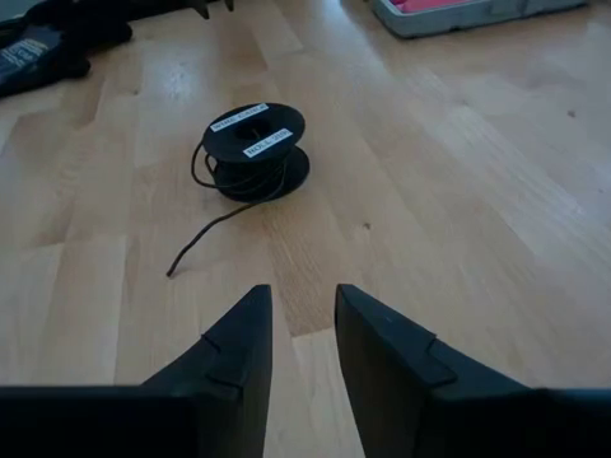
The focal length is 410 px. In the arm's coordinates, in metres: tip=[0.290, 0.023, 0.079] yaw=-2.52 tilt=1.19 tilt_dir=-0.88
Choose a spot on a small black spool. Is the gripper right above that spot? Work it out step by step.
Small black spool: at (259, 171)
Where the gripper would land: (324, 428)
Gap right in the picture ≈ -0.024 m
Gap up in the picture ≈ 0.144 m
Picture right, in the arm's axes = (cos(yaw), sin(yaw)) = (cos(-2.52), sin(-2.52)) = (-0.813, -0.582)
Picture up, in the arm's axes = (-sin(yaw), cos(yaw)) = (0.582, -0.813)
Move = gap right * picture right + gap up * picture up = -0.024 * (-0.813, -0.582) + 0.144 * (0.582, -0.813) = (0.103, -0.103) m
Target = tip + move = (0.290, 0.023) + (0.103, -0.103) = (0.393, -0.080) m
Length of the move = sqrt(0.103^2 + (-0.103)^2) = 0.146 m
Lined up (within 0.02 m)? 0.146 >= 0.02, so no
